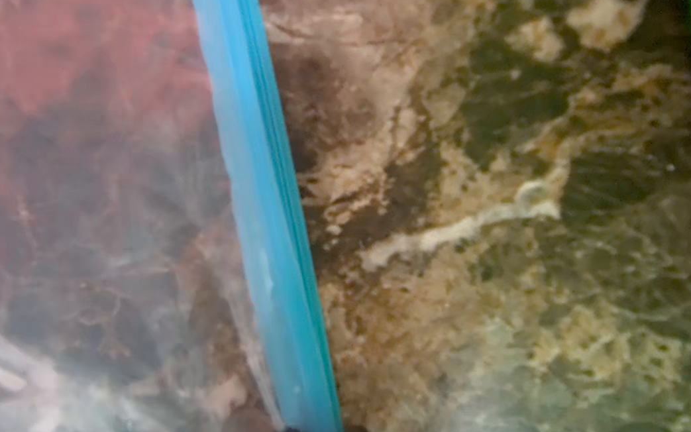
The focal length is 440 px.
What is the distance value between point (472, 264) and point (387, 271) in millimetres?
18

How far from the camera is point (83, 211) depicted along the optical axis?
0.09 m

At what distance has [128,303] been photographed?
96 mm

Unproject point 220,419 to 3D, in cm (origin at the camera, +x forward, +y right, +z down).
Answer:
(9.8, -2.8, 4.2)

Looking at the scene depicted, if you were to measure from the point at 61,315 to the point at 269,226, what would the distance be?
0.05 meters

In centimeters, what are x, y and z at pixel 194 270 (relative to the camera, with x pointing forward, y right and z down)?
(9.5, -3.3, 1.1)

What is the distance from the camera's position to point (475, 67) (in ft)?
0.30

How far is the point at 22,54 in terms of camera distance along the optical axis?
9.1 cm

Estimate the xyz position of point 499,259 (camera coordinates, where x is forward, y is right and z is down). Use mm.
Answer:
(95, 32, 8)

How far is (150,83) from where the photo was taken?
0.09 metres

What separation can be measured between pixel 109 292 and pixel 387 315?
0.198 ft

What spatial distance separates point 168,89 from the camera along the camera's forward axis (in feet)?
0.30

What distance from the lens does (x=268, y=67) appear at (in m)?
0.09

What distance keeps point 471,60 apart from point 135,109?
71 mm

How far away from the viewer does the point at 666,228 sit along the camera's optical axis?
0.10 metres

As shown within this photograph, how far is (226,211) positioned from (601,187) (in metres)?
0.08

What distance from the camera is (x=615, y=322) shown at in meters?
0.10

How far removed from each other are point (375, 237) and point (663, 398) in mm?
68
